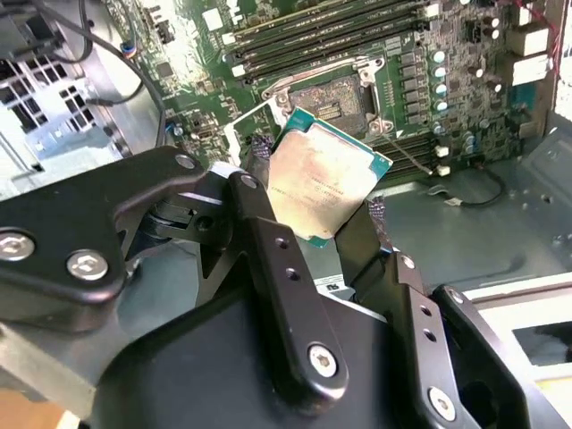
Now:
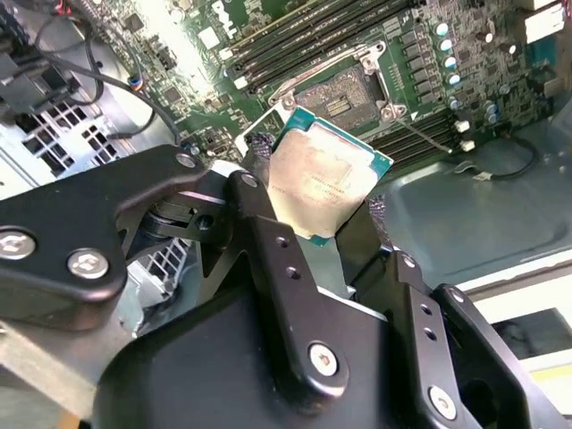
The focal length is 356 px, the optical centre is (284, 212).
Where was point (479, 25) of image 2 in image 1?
[472, 60]
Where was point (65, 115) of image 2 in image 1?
[44, 70]
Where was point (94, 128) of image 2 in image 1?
[73, 89]
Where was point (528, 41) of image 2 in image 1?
[514, 83]
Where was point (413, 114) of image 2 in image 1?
[398, 132]
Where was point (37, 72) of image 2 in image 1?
[22, 18]
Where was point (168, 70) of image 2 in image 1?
[165, 43]
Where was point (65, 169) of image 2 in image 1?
[37, 127]
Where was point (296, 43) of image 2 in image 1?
[299, 42]
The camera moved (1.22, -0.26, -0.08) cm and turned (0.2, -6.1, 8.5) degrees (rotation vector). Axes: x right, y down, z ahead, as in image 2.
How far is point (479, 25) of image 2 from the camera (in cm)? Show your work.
In image 1: (472, 60)
Lens distortion: small
Corrected for the turn = (472, 60) rotated by (-0.2, 6.1, -8.5) degrees = (496, 22)
Shift in x = 496 − 479 = 17 px
Pixels from centre = 496 − 284 = 212 px
Depth = (focal length × move right − pixels from centre × move ahead) ÷ shift = (356 × 1.22 − 212 × (-0.08)) ÷ 17 = (434.32 − (-16.96)) ÷ 17 = 451.28 ÷ 17 = 26.5 cm
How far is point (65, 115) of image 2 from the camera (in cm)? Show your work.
In image 1: (44, 70)
Lens distortion: small
Corrected for the turn = (44, 70) rotated by (-0.2, 6.1, -8.5) degrees = (79, 112)
Shift in x = 79 − 65 = 14 px
Pixels from centre = 79 − 284 = -205 px
Depth = (focal length × move right − pixels from centre × move ahead) ÷ shift = (356 × 1.22 − (-205) × (-0.08)) ÷ 14 = (434.32 − 16.4) ÷ 14 = 417.92 ÷ 14 = 29.9 cm
